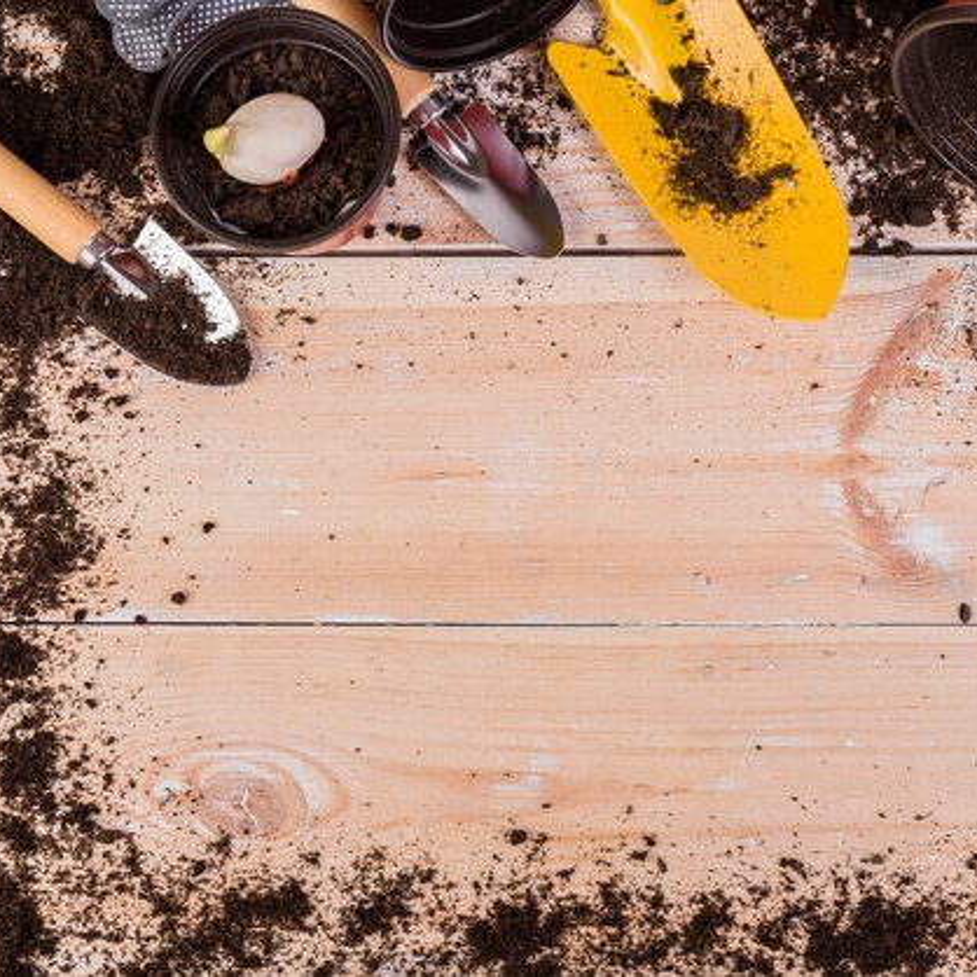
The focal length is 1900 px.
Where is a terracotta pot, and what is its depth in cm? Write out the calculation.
Location: (223, 54)
Opposite edges: (157, 89), (396, 155)
Size in the image = sqrt((396 - 157)^2 + (155 - 89)^2) = 248 px
True size ≈ 10.1 cm
Distance = focal length * true size / size in the image = 1900 * 10.1 / 248 = 77.4 cm
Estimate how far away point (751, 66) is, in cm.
79.5
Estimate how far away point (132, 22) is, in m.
0.779
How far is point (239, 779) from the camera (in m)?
0.818
